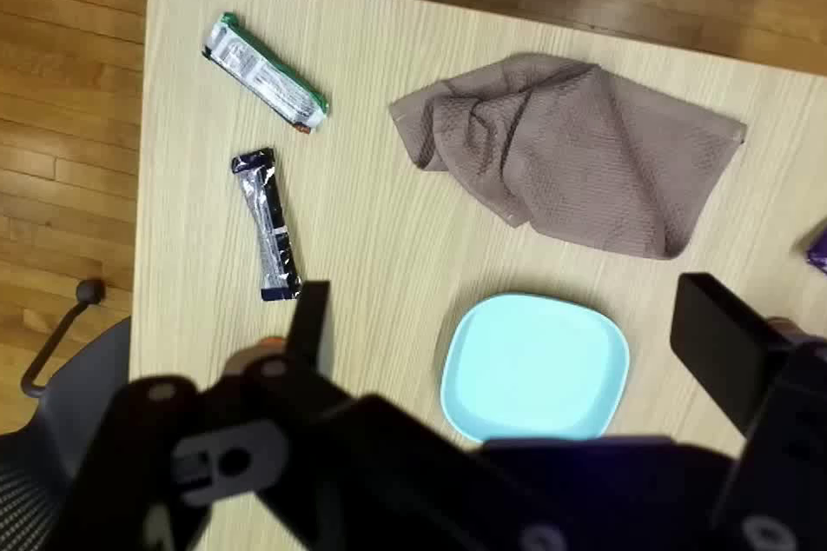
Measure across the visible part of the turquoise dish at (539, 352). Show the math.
True size ~ 19.1 cm
Edges: (445, 367), (627, 367)
Apparent size = 627 - 445 = 182 px
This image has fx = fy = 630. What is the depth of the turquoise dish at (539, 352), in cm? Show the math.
Distance from the camera = focal length * true size / apparent size = 630 * 19.1 / 182 = 66.1 cm
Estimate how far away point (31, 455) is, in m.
1.016
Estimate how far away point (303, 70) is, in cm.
62.1
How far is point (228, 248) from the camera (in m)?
0.690
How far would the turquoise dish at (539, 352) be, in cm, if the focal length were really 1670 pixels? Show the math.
Distance from the camera = focal length * true size / apparent size = 1670 * 19.1 / 182 = 175.3 cm
